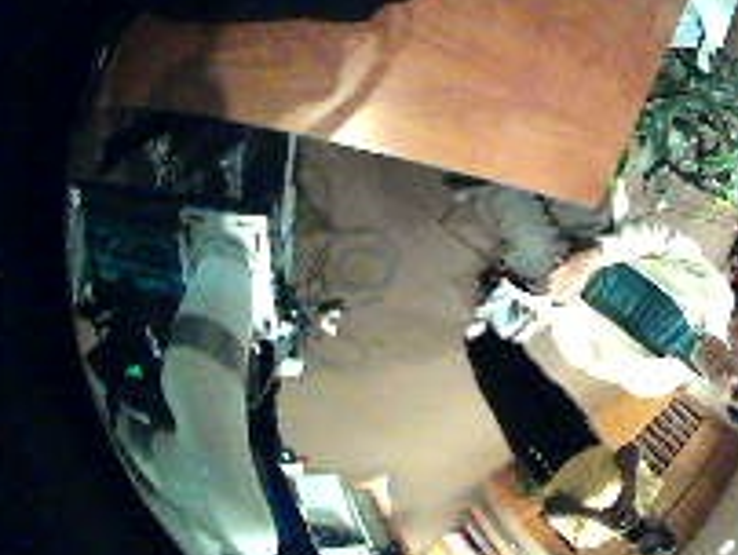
Operator: Is the spot at [345, 366] less than 30 inches from the camera?
1) No
2) Yes
Robot: 1
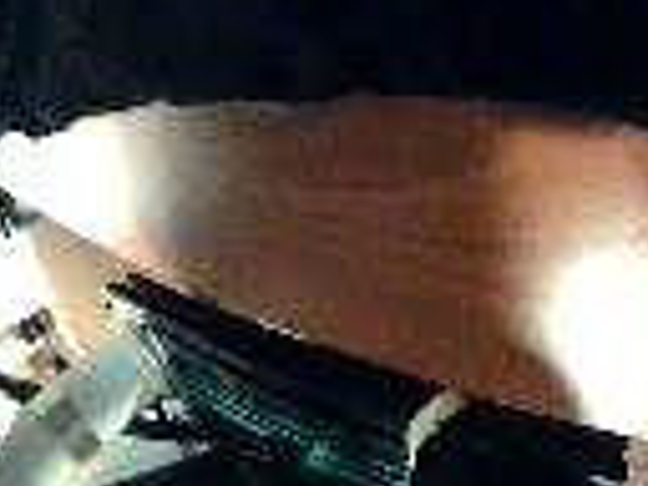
Operator: Is the spot at [326, 341] less than 3 inches from the camera?
1) Yes
2) No
Robot: 2
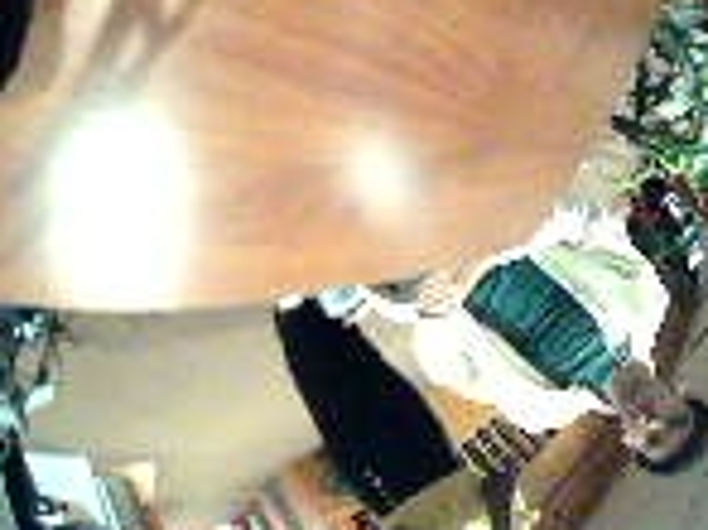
Operator: Is the spot at [103, 31] less than 6 inches from the camera?
1) No
2) Yes
Robot: 2
